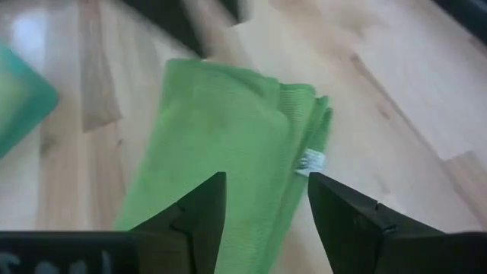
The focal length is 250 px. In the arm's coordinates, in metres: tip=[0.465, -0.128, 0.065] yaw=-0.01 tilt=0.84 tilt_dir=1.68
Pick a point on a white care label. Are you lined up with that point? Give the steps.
White care label: pixel (312, 162)
Where the gripper would land, going straight down: (271, 207)
Gap right in the picture ≈ 0.032 m
Gap up in the picture ≈ 0.035 m
Picture right, in the arm's axes = (cos(yaw), sin(yaw)) = (cos(-0.01), sin(-0.01)) = (1.000, -0.010)
Picture up, in the arm's axes = (-sin(yaw), cos(yaw)) = (0.010, 1.000)
Move = gap right · picture right + gap up · picture up = 0.032 · (1.000, -0.010) + 0.035 · (0.010, 1.000) = (0.032, 0.035) m
New position = tip + move = (0.465, -0.128) + (0.032, 0.035) = (0.497, -0.093) m
Length of the move = √(0.032² + 0.035²) = 0.047 m
Lined up (within 0.02 m)? 0.047 ≥ 0.02, so no
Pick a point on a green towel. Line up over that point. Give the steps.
Green towel: pixel (240, 122)
Where the gripper would land, going straight down: (271, 207)
Gap right in the picture ≈ -0.019 m
Gap up in the picture ≈ 0.057 m
Picture right, in the arm's axes = (cos(yaw), sin(yaw)) = (cos(-0.01), sin(-0.01)) = (1.000, -0.010)
Picture up, in the arm's axes = (-sin(yaw), cos(yaw)) = (0.010, 1.000)
Move = gap right · picture right + gap up · picture up = -0.019 · (1.000, -0.010) + 0.057 · (0.010, 1.000) = (-0.018, 0.057) m
New position = tip + move = (0.465, -0.128) + (-0.018, 0.057) = (0.447, -0.071) m
Length of the move = √((-0.018)² + 0.057²) = 0.060 m
Lined up already (within 0.02 m)? 0.060 ≥ 0.02, so no
